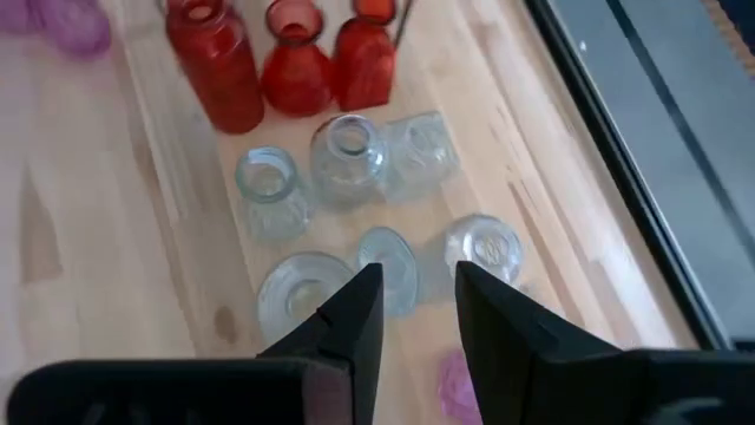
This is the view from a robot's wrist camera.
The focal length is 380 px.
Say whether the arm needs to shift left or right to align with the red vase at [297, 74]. Left!
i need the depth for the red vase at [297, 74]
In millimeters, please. 315 mm.
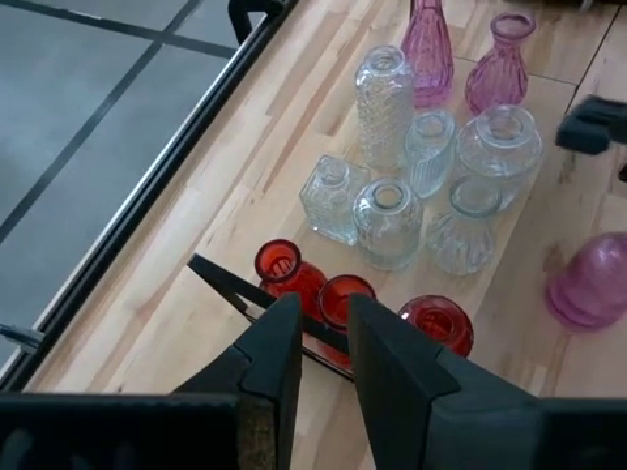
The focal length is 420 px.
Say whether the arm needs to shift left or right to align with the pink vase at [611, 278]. Right!
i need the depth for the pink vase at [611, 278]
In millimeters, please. 327 mm.
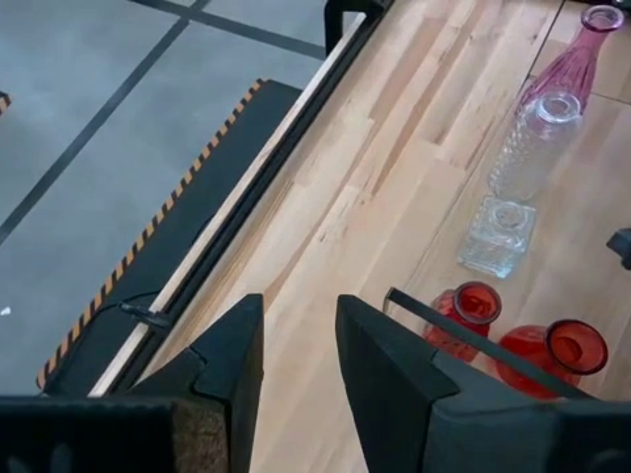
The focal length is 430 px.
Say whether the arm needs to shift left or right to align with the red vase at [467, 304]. Right!
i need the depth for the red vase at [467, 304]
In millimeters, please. 350 mm.
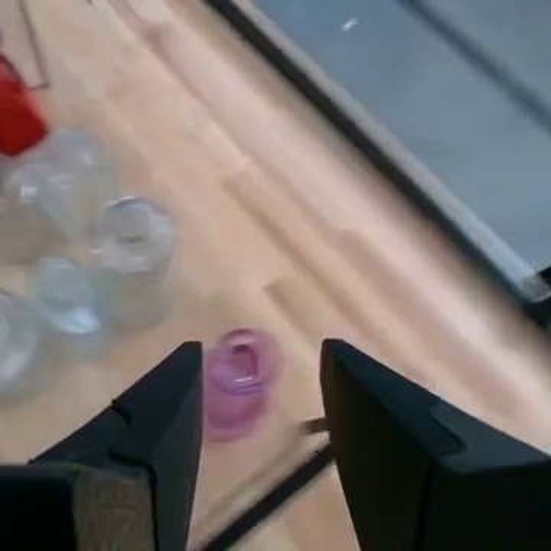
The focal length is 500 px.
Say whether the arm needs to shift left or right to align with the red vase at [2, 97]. Left!
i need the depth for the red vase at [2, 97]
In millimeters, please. 392 mm.
